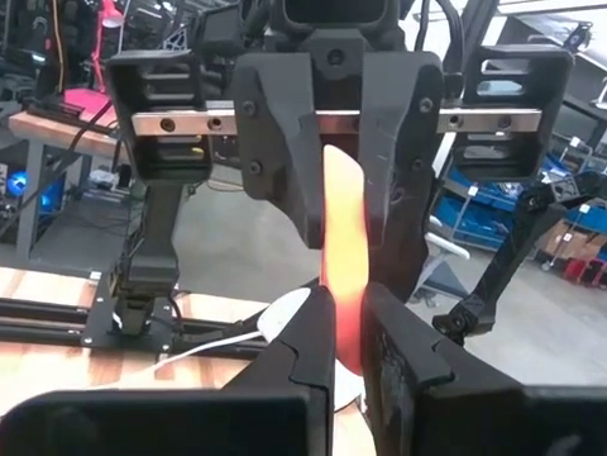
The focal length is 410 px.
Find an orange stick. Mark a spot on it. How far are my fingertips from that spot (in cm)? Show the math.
Where the fingertips would meet: at (349, 304), depth ≈ 11.0 cm
Orange stick: at (343, 267), depth ≈ 10.5 cm
Ahead = object depth − fingertip depth = 10.5 − 11.0 = -0.5 cm
Right of the fingertips ≈ -0.2 cm
Down from the fingertips ≈ -1.0 cm
Straight-line distance = √(ahead² + right² + down²) = √((-0.5)² + (-0.2)² + (-1.0)²) = 1.1 cm
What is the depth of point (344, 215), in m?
0.112
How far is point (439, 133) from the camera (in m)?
0.175
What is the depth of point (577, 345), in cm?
362.1
